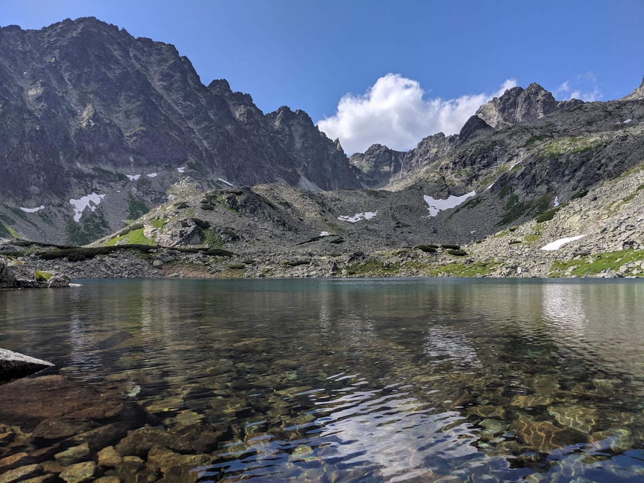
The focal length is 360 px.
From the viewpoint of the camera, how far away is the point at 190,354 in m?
18.2

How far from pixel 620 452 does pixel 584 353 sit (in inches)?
430

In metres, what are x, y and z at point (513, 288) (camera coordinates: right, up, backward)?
(34.60, -8.56, -64.50)

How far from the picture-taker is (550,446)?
347 inches

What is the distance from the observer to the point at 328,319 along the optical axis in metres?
30.4

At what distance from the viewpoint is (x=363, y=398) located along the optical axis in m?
12.1

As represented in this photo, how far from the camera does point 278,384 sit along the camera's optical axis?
1350cm

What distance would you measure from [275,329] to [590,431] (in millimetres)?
19259

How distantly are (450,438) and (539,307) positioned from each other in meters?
34.0

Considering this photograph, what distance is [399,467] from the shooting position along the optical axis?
793cm

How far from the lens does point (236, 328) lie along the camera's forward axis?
2600cm

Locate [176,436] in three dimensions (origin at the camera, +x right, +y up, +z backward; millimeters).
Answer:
(-3790, -5060, -9289)

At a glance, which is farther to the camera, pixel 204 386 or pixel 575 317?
pixel 575 317

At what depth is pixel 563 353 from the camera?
17781mm

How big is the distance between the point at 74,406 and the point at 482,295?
51405 millimetres

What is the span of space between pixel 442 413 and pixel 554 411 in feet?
11.2

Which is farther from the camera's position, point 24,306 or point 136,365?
point 24,306

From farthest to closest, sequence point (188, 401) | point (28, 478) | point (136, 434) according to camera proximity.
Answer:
point (188, 401), point (136, 434), point (28, 478)

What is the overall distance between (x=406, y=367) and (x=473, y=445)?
6821 mm

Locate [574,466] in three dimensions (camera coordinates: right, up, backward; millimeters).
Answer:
(5598, -4990, -7922)

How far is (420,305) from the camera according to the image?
4059 cm

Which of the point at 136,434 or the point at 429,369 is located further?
the point at 429,369

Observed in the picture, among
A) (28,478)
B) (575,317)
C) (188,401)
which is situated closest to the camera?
(28,478)
